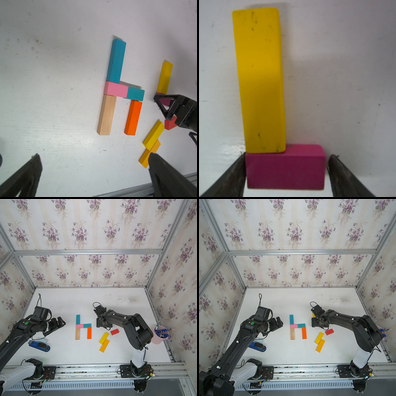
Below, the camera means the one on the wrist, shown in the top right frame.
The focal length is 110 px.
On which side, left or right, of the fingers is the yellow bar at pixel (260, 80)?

Left.

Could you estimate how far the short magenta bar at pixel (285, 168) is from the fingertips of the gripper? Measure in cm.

~1.0 centimetres.

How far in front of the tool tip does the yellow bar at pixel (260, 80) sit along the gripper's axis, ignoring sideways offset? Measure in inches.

~0.5 inches.

